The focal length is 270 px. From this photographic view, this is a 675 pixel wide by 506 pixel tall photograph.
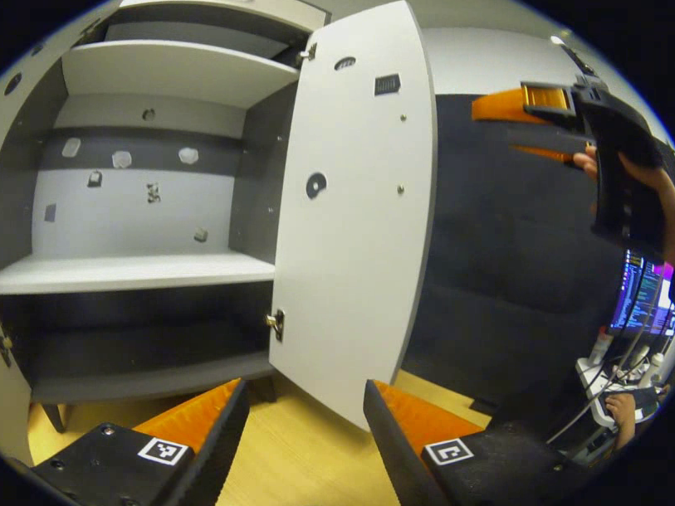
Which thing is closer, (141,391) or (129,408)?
(141,391)

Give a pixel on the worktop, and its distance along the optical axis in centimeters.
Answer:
(293, 457), 29.8 centimeters

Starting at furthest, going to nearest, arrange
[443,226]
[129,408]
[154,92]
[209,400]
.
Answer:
1. [443,226]
2. [154,92]
3. [129,408]
4. [209,400]

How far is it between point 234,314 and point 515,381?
1045 mm

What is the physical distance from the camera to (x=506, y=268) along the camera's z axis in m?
0.854

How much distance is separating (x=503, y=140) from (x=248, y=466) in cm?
145.7

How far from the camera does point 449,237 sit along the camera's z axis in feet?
3.425

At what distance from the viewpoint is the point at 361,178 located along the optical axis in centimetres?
29.8

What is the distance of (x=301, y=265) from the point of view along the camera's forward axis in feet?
1.207

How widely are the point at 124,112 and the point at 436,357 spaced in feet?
4.633

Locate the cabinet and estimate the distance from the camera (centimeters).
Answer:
[134,271], 29.5 centimeters

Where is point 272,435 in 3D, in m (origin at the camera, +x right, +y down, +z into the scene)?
(-0.101, 0.354, 0.343)

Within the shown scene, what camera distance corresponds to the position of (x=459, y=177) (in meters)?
1.028

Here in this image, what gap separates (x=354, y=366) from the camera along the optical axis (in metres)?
0.287

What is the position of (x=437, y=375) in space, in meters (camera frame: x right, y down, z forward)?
(0.460, 0.595, 0.998)

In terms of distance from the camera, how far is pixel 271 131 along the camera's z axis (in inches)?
18.53

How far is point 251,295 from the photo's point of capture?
476 millimetres

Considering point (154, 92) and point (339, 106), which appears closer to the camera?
point (339, 106)

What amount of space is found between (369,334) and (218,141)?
0.592 metres
